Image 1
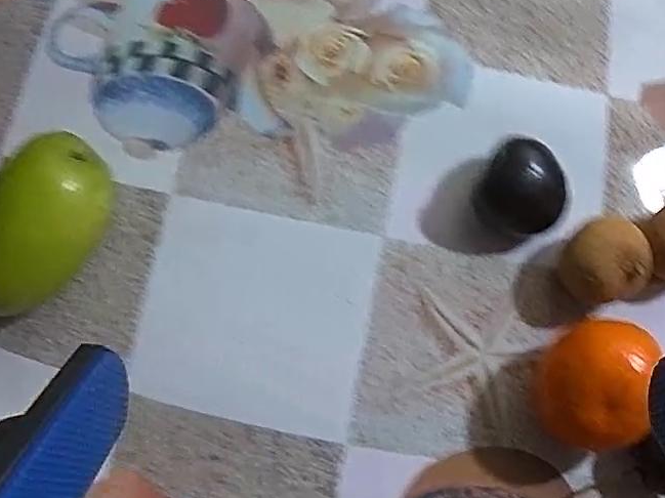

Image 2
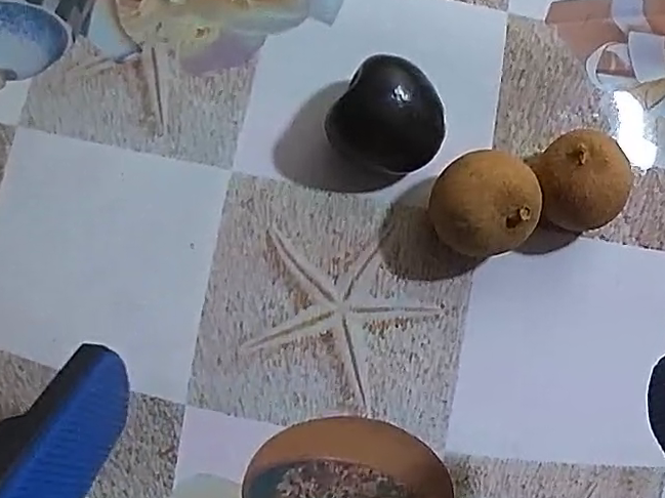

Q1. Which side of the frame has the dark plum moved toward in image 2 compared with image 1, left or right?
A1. left

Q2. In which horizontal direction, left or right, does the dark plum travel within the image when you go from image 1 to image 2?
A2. left

